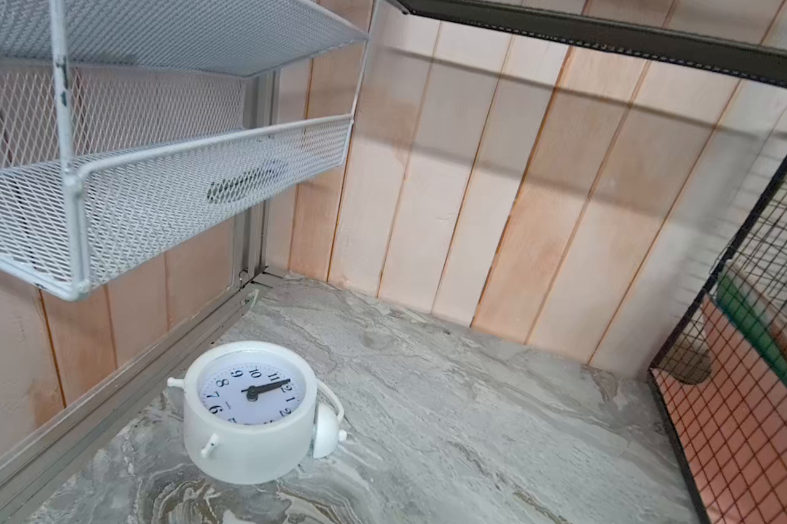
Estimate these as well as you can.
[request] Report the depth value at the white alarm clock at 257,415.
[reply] 258 millimeters
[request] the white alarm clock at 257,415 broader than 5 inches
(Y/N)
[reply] N
